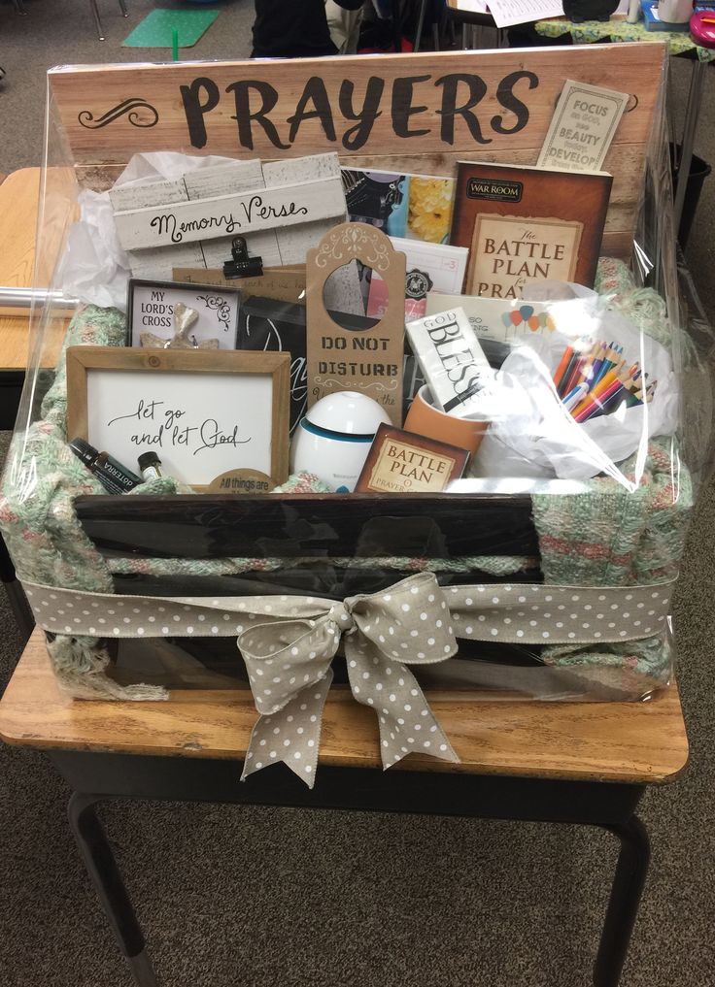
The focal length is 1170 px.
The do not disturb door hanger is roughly 89 millimeters across.
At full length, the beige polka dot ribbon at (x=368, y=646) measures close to 496 millimeters.
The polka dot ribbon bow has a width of 177 millimeters.
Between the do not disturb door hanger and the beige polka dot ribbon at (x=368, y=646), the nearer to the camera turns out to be the beige polka dot ribbon.
